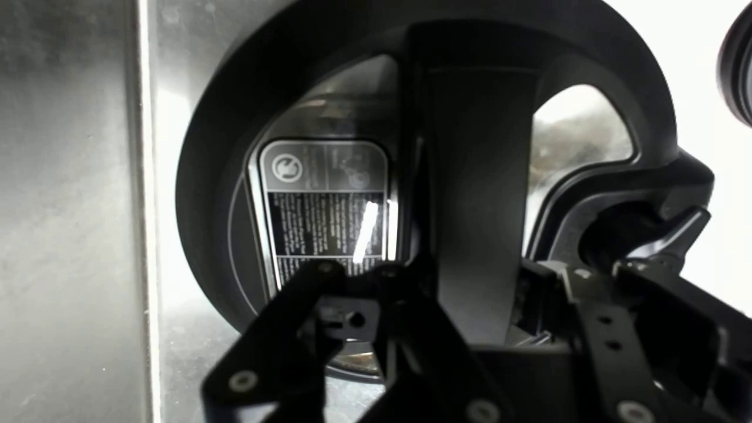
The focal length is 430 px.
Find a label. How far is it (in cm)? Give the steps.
Pixel: (325, 184)
Edges: (266, 215), (386, 200)
Apparent size = sqrt((386 - 266)^2 + (215 - 200)^2) = 121 px
Actual size ≈ 4.6 cm
Depth = focal length * actual size / apparent size = 430 * 4.6 / 121 = 16.3 cm
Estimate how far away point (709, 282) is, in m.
0.261
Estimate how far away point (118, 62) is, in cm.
23.0
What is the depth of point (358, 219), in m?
0.163
